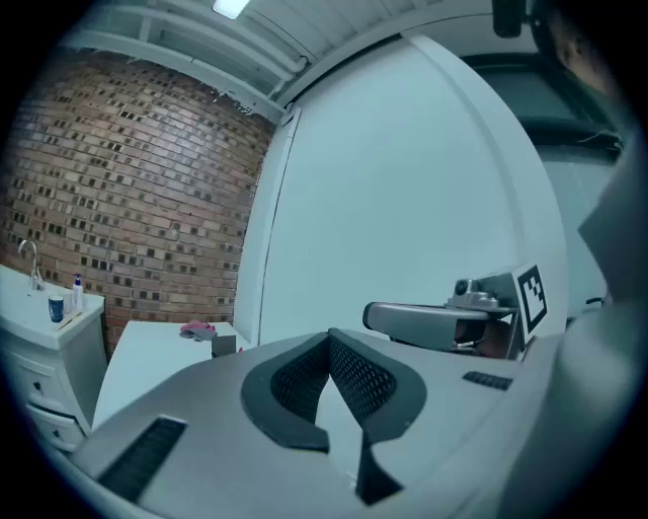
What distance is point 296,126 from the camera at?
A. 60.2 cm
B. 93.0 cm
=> B.
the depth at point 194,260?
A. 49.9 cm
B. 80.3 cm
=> B.
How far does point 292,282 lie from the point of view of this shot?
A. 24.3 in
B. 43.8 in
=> A.
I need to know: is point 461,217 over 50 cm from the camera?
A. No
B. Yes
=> A.
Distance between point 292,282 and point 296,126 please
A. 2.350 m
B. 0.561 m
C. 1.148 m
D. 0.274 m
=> C.
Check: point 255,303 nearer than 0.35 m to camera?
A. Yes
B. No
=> B.
